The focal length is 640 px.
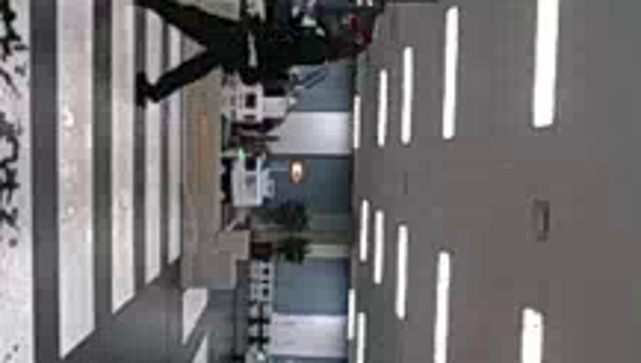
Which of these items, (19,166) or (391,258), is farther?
(391,258)

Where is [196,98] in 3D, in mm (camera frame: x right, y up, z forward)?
(-1394, 921, 7050)

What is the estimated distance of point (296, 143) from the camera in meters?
14.692

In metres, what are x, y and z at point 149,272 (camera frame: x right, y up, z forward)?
(-1.402, -0.749, 5.069)

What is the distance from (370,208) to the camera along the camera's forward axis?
1208.3 cm

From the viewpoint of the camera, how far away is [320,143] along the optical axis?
1468.4 cm

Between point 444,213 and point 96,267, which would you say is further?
point 444,213

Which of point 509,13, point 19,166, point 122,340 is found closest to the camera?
point 19,166

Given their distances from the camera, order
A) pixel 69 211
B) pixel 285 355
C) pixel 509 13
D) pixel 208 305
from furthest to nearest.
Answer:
pixel 285 355 → pixel 208 305 → pixel 509 13 → pixel 69 211

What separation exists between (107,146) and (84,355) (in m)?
1.279

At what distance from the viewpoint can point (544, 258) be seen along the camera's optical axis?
4.129m

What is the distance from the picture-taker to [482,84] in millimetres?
5541

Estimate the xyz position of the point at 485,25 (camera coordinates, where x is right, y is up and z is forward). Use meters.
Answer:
(1.297, 1.259, 5.471)

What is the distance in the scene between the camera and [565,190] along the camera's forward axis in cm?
388.7

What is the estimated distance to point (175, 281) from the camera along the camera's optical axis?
621.9 cm

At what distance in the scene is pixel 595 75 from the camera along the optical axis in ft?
11.726

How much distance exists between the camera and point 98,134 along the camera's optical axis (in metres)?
3.663

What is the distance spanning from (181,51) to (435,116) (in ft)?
9.170

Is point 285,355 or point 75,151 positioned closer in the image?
point 75,151

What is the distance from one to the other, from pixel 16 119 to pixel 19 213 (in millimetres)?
403

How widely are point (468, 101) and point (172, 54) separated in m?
2.702

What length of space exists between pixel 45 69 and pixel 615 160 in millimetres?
2747

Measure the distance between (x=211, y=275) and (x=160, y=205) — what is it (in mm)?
1511
